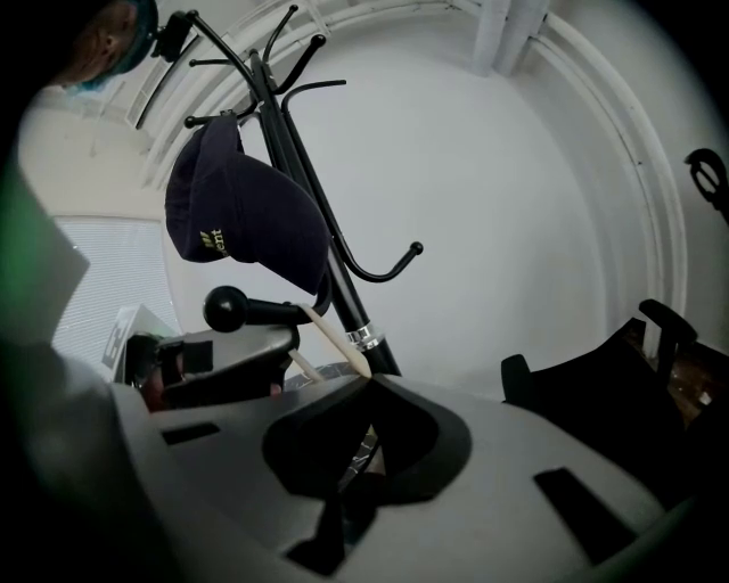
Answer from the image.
Operator: how far the spot at pixel (506, 285) from the spot at pixel (435, 374)
(Unit: centimetres) Number only.
Robot: 55.0
Operator: How far is the spot at pixel (515, 200) away from the spot at pixel (469, 219), in centimetres? Number only.
Robot: 28.1
Operator: From where this photo was taken, how far away is the knobbed hook near (224, 306), in centimetres? Number only.
Robot: 5.9
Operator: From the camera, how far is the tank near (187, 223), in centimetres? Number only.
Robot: tank not found
